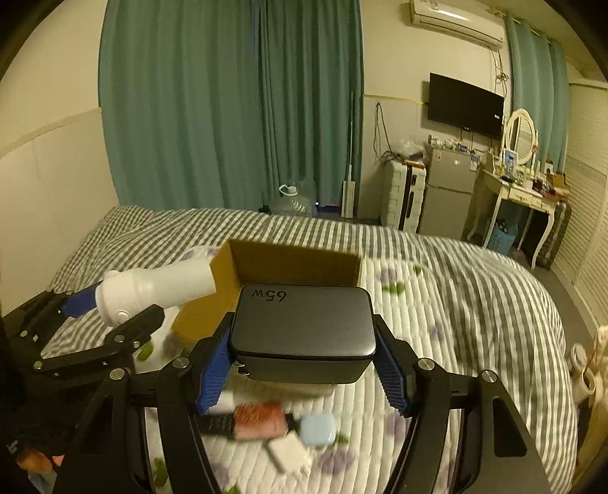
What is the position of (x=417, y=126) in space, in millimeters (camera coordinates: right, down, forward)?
(977, -1108, 1632)

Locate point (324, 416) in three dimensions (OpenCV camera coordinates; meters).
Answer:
(0.028, 0.219, 0.264)

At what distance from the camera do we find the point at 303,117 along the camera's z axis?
75.93 inches

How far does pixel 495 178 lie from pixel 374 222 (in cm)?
121.8

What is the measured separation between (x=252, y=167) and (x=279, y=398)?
79.83 inches

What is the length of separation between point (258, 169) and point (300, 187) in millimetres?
531

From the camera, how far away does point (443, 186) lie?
1.498m

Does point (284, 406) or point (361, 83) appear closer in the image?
point (284, 406)

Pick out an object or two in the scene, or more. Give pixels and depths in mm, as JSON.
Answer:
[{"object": "dark grey charger", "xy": [304, 327], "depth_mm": 100}, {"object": "grey-striped bedcover", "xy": [475, 266], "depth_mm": 394}, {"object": "white quilted mat", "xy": [437, 312], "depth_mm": 348}]

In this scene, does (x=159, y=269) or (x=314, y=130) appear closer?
(x=159, y=269)

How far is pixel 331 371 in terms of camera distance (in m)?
0.098

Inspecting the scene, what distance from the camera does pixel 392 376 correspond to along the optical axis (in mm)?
74

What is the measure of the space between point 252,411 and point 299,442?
0.261 ft

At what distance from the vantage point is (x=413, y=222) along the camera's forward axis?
1.704m

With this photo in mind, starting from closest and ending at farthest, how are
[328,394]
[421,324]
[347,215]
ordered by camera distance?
[328,394]
[421,324]
[347,215]

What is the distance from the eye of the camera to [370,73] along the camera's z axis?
4.974ft

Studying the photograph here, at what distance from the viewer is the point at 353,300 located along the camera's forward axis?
110 millimetres

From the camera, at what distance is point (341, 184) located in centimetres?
220.0
